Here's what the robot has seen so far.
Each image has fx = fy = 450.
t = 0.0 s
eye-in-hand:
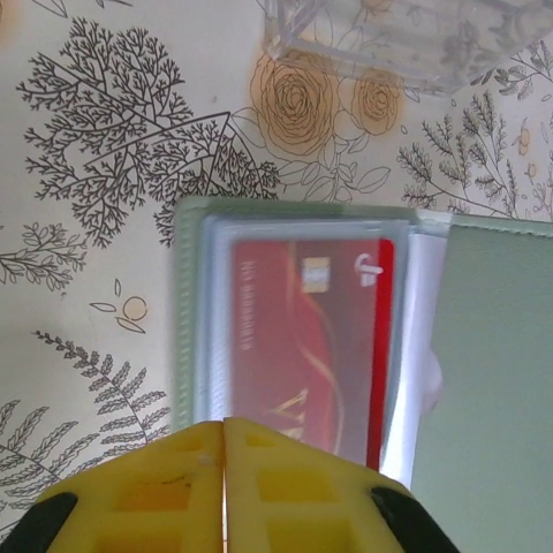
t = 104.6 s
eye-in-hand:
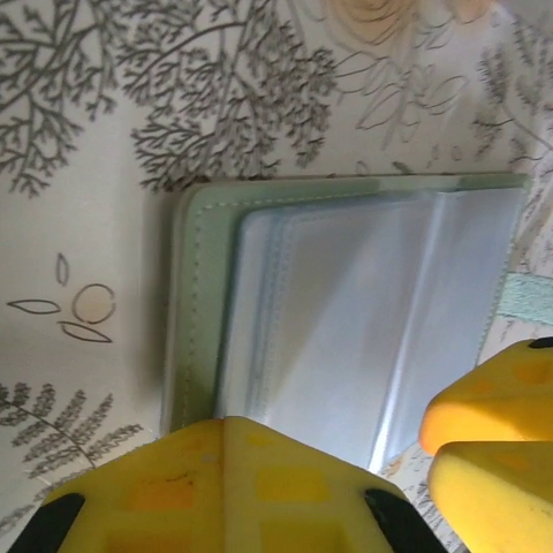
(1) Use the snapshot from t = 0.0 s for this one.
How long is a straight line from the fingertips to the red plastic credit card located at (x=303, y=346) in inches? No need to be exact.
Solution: 3 inches
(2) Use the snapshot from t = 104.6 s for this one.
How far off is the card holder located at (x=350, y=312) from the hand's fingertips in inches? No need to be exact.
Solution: 2 inches
